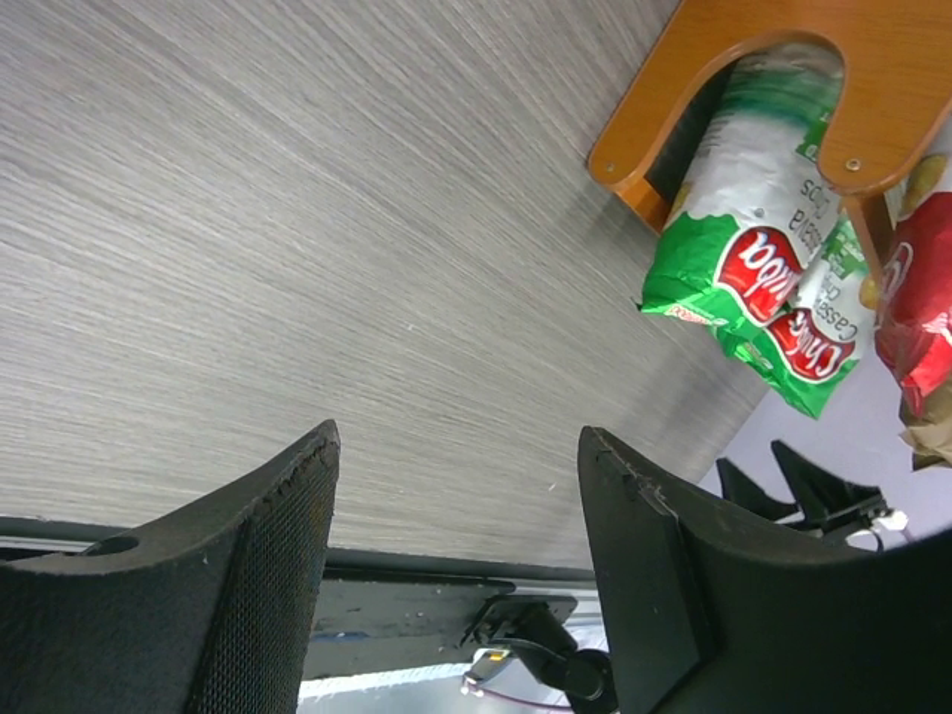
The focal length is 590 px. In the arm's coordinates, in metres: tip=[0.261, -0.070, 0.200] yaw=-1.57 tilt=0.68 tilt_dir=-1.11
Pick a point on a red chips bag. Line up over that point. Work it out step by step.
Red chips bag: at (914, 323)
Spot straight below the gripper: (231, 219)
Offset right in the image ≈ 0.222 m
Offset up in the image ≈ -0.030 m
Image right, in the arm's axes = (cos(yaw), sin(yaw)) = (cos(-1.57), sin(-1.57)) = (0.001, -1.000)
Image up, in the arm's axes = (-sin(yaw), cos(yaw)) = (1.000, 0.001)
Move = offset right × image right + offset up × image up = 0.222 × (0.001, -1.000) + (-0.030) × (1.000, 0.001) = (-0.030, -0.222) m
New position = tip + move = (0.261, -0.070) + (-0.030, -0.222) = (0.231, -0.292) m
Distance to move = √((-0.030)² + (-0.222)²) = 0.224 m
Already lined up (within 0.02 m)? 0.224 ≥ 0.02, so no
